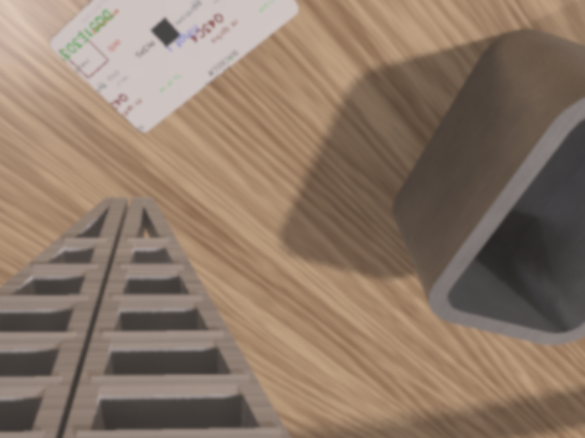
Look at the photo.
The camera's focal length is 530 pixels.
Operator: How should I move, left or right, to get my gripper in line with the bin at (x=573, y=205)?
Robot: right
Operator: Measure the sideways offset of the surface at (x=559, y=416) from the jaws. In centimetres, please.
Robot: 24.0 cm right
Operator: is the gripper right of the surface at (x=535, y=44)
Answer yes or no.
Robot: no
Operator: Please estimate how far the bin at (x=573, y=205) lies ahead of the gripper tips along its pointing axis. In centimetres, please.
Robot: 8.5 cm
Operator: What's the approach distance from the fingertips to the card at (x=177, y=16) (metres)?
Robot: 0.107 m
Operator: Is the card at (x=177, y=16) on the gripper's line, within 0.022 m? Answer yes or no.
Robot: yes
